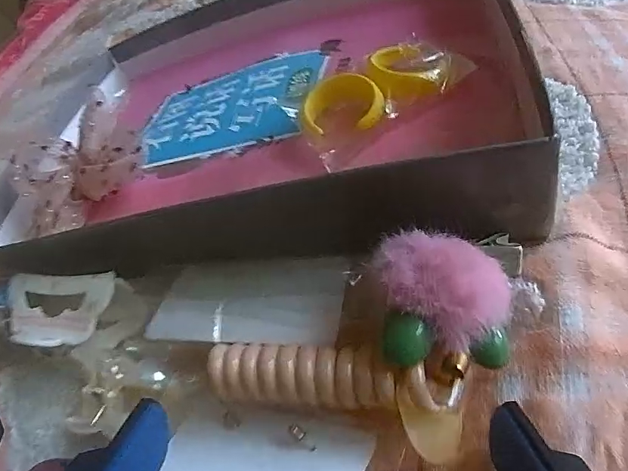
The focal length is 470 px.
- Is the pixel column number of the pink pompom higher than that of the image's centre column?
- yes
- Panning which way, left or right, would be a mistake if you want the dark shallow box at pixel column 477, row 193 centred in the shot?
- left
